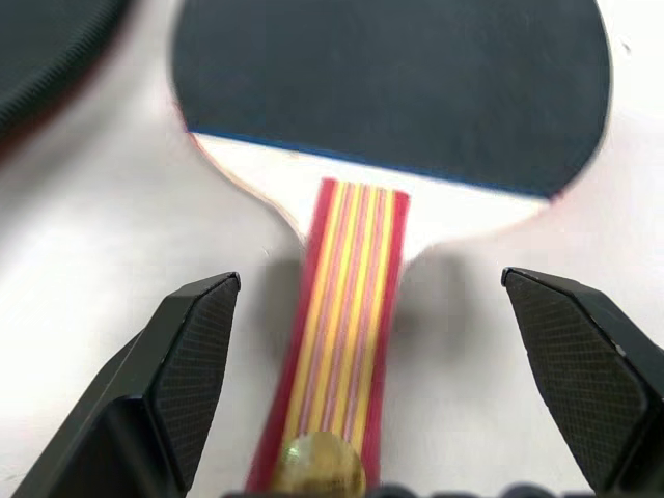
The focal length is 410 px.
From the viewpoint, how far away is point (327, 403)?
0.096 meters

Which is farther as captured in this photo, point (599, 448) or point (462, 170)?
point (462, 170)

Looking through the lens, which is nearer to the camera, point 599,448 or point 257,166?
point 599,448

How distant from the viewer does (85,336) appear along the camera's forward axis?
11.7 centimetres

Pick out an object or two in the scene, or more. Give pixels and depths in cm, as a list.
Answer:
- table tennis paddle (385,115): 14.2 cm

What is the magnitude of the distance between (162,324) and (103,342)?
0.198 ft

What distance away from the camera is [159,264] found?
126mm

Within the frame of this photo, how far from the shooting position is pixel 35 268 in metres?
0.122

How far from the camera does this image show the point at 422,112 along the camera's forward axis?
0.470 ft

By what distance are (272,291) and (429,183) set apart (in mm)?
61

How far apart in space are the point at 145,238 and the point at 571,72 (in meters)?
0.165

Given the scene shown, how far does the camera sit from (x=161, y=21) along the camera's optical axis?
0.155m

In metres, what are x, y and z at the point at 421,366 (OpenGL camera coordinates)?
(0.027, -0.034, -0.117)

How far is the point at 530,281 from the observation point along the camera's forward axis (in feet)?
0.302

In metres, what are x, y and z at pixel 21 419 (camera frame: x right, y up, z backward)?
(-0.083, -0.046, -0.109)

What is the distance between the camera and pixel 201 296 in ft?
0.261

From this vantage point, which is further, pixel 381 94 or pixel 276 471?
pixel 381 94

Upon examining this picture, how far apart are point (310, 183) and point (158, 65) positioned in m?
0.075
